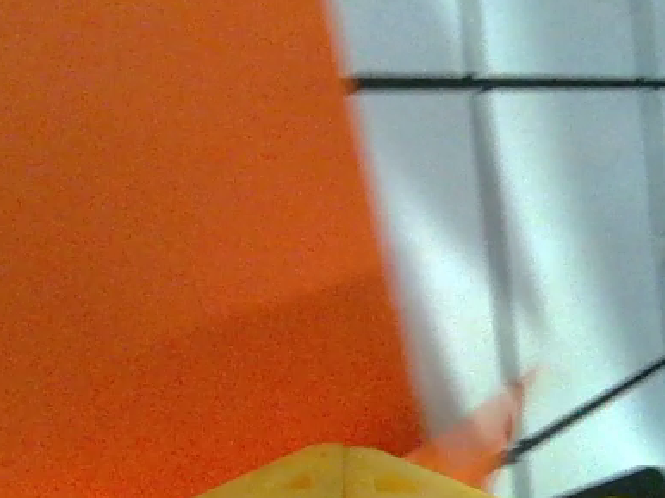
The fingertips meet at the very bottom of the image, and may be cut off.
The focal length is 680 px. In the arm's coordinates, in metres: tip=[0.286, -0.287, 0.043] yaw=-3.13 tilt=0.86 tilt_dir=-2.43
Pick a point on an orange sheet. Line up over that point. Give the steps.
Orange sheet: at (71, 183)
Going straight down, the gripper lands at: (193, 433)
Offset right in the image ~ -0.023 m
Offset up in the image ~ 0.043 m
Image right, in the arm's axes = (cos(yaw), sin(yaw)) = (cos(-3.13), sin(-3.13)) = (-1.000, -0.012)
Image up, in the arm's axes = (-sin(yaw), cos(yaw)) = (0.012, -1.000)
Move = offset right * image right + offset up * image up = -0.023 * (-1.000, -0.012) + 0.043 * (0.012, -1.000) = (0.024, -0.043) m
Target = tip + move = (0.286, -0.287) + (0.024, -0.043) = (0.310, -0.330) m
Length of the move = sqrt(0.024**2 + (-0.043)**2) = 0.049 m
Lined up already (within 0.02 m)? 0.049 >= 0.02, so no
